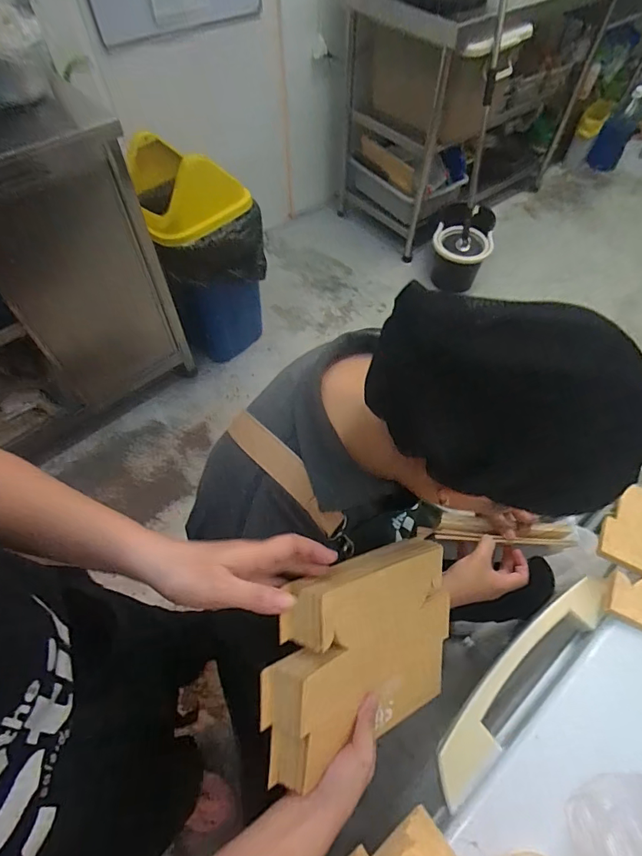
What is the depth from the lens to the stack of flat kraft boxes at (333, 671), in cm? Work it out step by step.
Opposite edges: (440, 546), (269, 786)
Physical size parallel to the image plane ~ 29.7 cm
Apparent size = sqrt((440 - 269)**2 + (786 - 546)**2) = 295 px
Focal length ~ 440 px
Depth = focal length * physical size / apparent size = 440 * 29.7 / 295 = 44.3 cm
